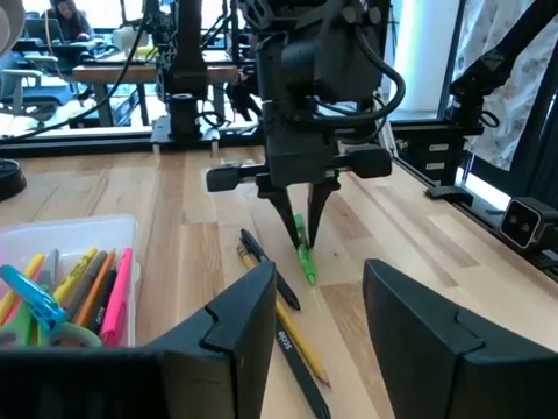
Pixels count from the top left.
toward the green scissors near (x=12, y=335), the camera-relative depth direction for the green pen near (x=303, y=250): closer
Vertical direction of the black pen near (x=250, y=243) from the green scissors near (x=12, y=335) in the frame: up
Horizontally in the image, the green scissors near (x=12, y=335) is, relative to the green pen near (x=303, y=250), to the left.
